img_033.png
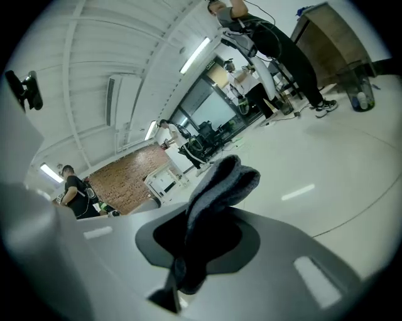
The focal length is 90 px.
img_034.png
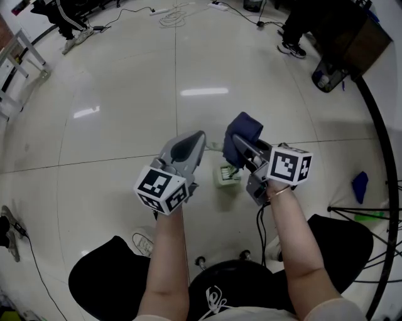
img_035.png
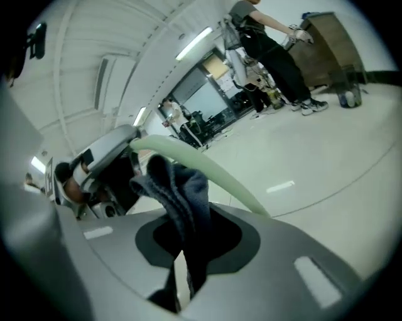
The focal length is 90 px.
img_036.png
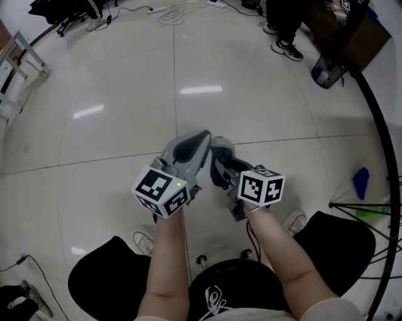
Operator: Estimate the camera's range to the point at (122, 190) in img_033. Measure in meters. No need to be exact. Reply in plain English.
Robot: I'd say 2.8 metres.
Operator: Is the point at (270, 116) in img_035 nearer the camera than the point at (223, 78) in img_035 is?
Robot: yes
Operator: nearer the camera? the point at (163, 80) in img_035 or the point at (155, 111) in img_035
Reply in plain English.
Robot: Should be the point at (163, 80) in img_035.
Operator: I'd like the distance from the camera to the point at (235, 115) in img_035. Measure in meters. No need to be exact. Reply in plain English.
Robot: About 3.1 metres.
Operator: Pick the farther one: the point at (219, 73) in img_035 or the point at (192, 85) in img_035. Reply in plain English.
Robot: It would be the point at (192, 85) in img_035.
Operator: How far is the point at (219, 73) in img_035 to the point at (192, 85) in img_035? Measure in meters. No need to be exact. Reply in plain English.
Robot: About 1.1 metres apart.
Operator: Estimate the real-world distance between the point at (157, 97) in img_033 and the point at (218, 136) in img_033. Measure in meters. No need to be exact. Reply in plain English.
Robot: That's roughly 2.6 metres.
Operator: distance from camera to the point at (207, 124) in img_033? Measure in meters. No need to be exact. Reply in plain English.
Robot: Looks like 3.1 metres.
